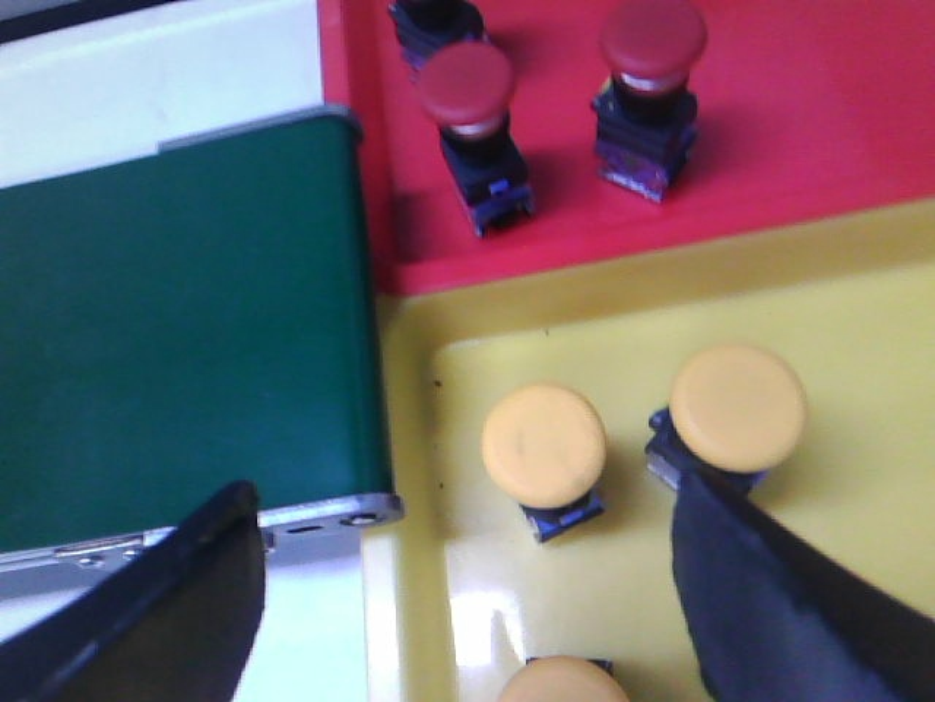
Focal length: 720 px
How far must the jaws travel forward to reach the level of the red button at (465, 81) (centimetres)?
The red button at (465, 81): 18.5 cm.
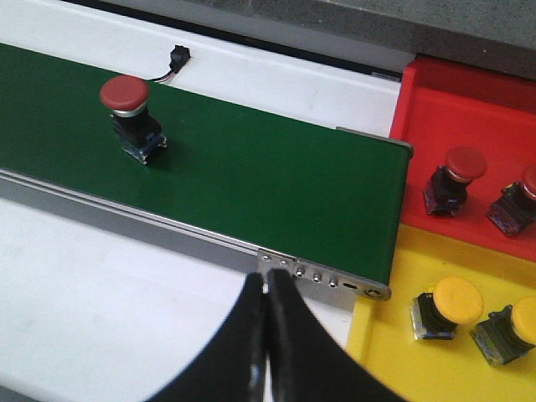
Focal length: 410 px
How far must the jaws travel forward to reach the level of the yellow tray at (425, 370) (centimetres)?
The yellow tray at (425, 370): 18.2 cm.
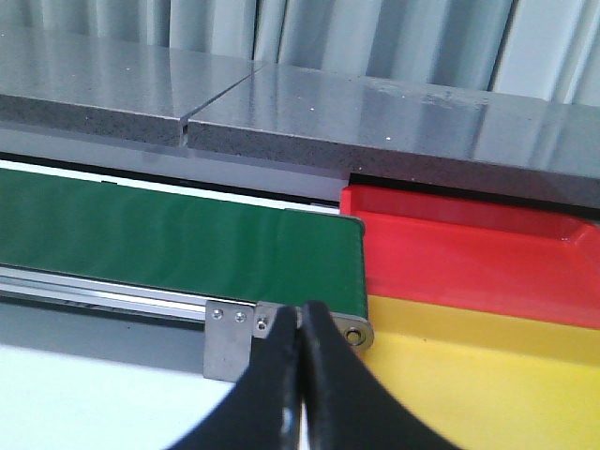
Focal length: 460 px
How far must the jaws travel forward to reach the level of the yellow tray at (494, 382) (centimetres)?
The yellow tray at (494, 382): 19.6 cm.
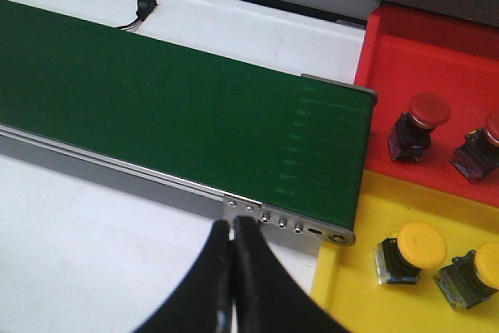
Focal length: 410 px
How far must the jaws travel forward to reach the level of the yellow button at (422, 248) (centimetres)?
The yellow button at (422, 248): 16.9 cm.
